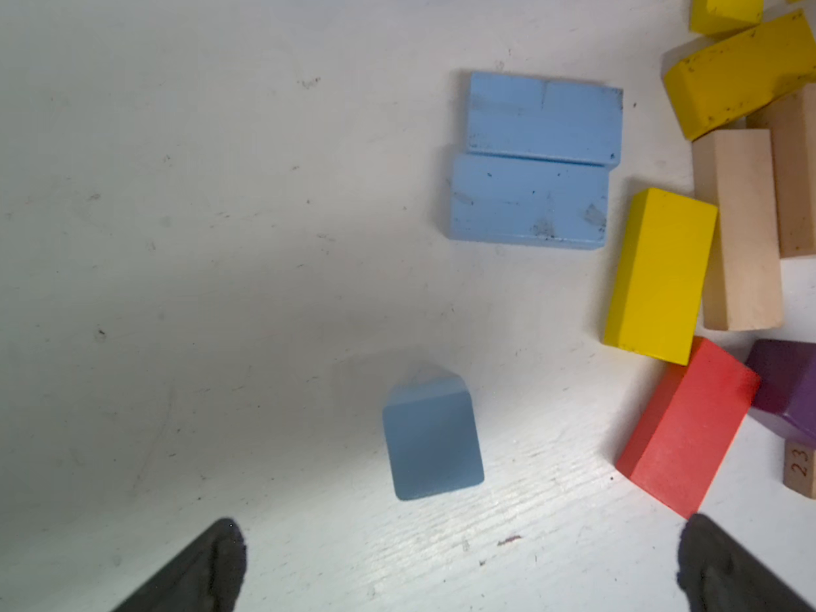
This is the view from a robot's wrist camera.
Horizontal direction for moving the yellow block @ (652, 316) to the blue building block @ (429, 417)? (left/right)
Left

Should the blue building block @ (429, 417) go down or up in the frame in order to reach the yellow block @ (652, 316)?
Up

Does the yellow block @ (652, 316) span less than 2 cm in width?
No

